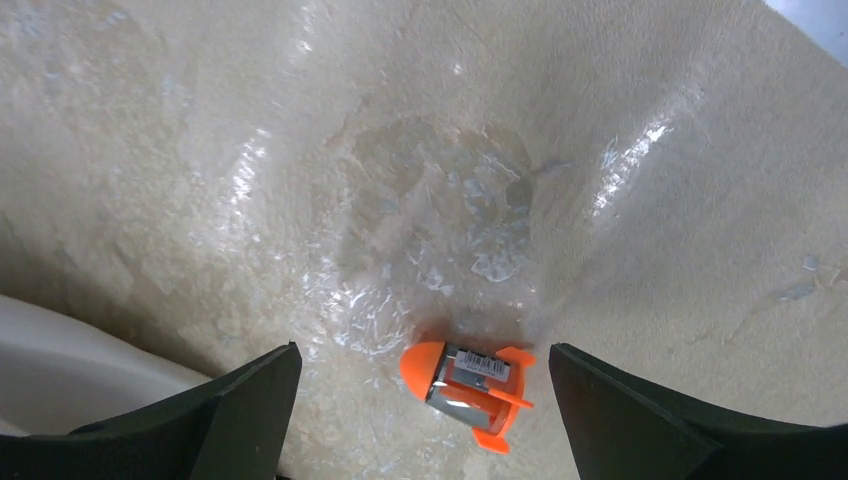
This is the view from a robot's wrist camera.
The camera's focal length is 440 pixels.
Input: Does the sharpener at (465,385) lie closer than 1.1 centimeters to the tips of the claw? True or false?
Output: False.
